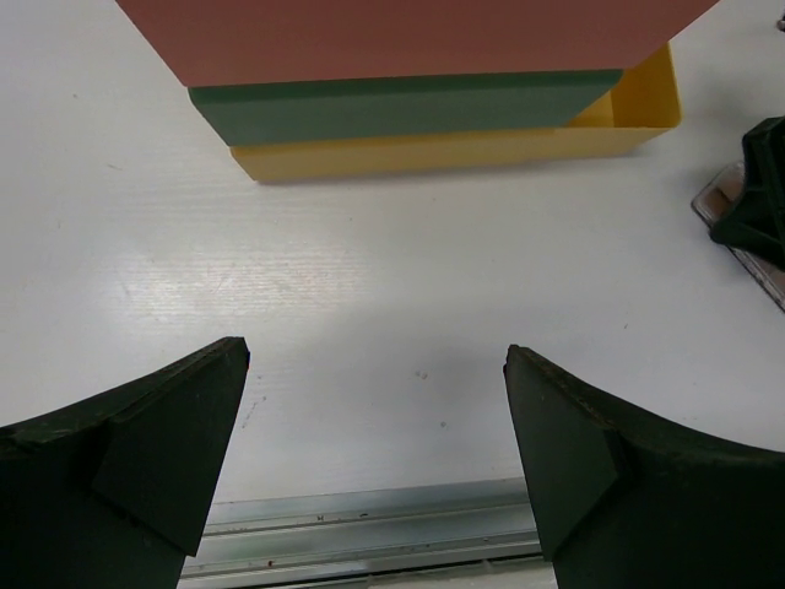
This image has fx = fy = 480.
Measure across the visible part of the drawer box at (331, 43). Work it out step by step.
Real size ≈ 19.5 cm
Endpoints: (150, 43), (664, 43)
Size in pixels = 664 - 150 = 514 px
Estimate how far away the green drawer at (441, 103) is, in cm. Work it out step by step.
Real size ≈ 19.1 cm
Endpoints: (205, 117), (601, 94)
Size in pixels = √((601 - 205)² + (117 - 94)²) = 397 px
Distance from the camera = focal length × real size / size in pixels = 480 × 19.1 / 397 = 23.1 cm
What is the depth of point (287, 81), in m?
0.197
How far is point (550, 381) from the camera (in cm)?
10.9
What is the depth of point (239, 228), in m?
0.346
